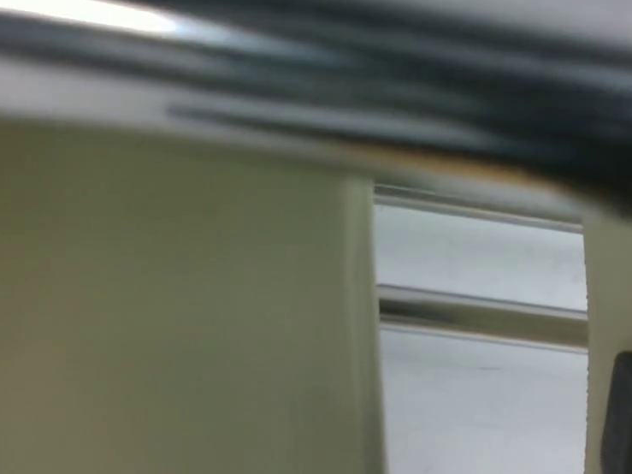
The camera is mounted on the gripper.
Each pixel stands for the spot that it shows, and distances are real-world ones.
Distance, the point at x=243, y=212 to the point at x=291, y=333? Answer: 3.1 cm
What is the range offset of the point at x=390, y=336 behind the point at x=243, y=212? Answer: 6.8 cm
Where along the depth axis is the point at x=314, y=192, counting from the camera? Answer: 19.2 cm
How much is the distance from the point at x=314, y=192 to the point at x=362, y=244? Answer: 1.7 cm
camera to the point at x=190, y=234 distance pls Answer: 18.9 cm
